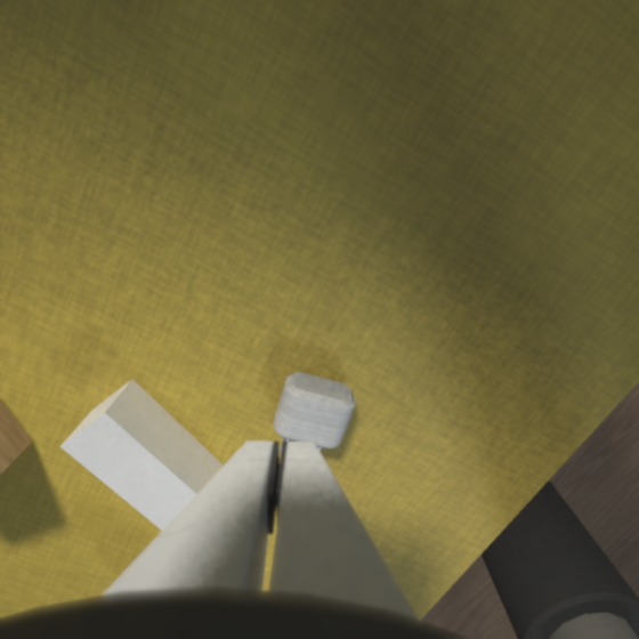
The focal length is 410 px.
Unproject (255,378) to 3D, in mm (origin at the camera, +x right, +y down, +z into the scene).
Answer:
(-36, 33, 233)

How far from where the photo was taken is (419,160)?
7.66 inches

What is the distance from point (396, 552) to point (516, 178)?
0.246m

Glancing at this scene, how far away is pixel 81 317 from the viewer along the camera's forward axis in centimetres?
21.8

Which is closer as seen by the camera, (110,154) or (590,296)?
(110,154)

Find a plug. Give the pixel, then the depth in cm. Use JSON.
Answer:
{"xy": [314, 411], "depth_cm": 21.3}

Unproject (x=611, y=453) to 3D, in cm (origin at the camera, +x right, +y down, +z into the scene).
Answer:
(95.0, 43.7, 134.7)

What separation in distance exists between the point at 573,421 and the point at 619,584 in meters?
0.139

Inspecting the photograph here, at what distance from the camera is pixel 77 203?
198 mm

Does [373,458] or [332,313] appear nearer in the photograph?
[332,313]

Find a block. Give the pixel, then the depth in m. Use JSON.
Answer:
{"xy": [143, 454], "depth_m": 0.210}

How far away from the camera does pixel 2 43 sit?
17.5 centimetres

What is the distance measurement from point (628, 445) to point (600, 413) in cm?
141.5

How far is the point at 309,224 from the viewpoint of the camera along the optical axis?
0.204m

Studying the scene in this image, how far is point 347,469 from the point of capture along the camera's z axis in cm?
25.7

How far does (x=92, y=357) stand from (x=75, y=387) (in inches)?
0.89

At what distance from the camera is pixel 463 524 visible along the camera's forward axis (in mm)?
275

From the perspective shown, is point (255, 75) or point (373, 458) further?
point (373, 458)

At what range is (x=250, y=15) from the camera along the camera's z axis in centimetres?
17.3
